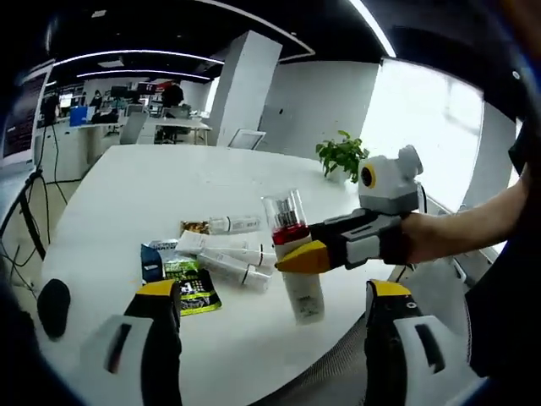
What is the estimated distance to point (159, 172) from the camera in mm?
548

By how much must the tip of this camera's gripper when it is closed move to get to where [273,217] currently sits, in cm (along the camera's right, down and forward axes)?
(0.2, -3.5, 5.5)

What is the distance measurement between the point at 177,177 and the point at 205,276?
0.437m

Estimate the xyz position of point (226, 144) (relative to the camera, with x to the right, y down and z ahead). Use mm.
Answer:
(-830, -1016, 2934)

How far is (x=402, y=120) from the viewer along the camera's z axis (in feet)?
6.058

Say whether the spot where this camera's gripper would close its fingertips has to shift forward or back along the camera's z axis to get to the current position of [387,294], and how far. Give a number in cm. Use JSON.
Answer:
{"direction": "back", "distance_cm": 4.5}

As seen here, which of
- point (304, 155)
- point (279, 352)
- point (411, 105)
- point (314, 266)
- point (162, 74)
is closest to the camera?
point (314, 266)

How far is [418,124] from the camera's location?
5.509 ft

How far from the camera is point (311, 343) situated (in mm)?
196

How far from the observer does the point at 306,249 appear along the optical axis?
0.157 metres

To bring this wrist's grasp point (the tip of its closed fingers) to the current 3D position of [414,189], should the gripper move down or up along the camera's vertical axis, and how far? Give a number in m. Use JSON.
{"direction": "up", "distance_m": 0.065}

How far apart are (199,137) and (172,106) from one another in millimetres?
1080

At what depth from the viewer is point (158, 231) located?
0.313 meters

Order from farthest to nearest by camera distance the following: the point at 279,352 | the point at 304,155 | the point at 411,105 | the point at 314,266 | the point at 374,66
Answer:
the point at 304,155, the point at 374,66, the point at 411,105, the point at 279,352, the point at 314,266

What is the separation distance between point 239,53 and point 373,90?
224.1 centimetres

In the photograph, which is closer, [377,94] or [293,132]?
[377,94]

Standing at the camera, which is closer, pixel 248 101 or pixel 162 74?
pixel 248 101

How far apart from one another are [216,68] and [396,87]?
18.000 ft

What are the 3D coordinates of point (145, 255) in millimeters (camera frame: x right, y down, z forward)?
(-225, 92, 242)

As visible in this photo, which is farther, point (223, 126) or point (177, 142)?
point (177, 142)

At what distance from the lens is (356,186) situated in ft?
4.143

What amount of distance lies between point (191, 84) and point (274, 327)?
23.163 feet

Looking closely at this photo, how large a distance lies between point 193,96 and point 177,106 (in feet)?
8.903

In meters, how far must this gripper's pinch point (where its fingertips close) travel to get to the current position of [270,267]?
0.217

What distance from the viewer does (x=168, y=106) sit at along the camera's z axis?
3.078 m

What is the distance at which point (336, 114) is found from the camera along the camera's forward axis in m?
2.602

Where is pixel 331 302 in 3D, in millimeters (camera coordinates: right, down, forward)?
(105, 183, 279)
